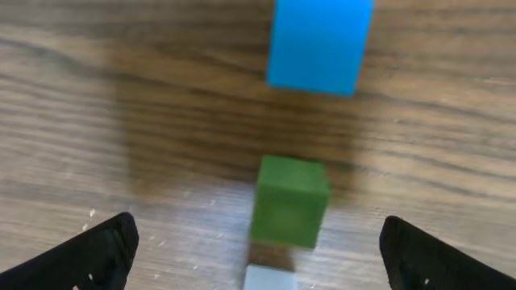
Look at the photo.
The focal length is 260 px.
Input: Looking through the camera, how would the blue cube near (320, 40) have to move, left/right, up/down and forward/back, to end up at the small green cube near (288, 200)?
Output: 0.007 meters to the left / 0.048 meters down / 0.018 meters forward
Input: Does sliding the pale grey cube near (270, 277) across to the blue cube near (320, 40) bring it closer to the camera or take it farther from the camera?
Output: Closer
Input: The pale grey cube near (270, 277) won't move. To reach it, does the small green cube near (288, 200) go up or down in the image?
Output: Down
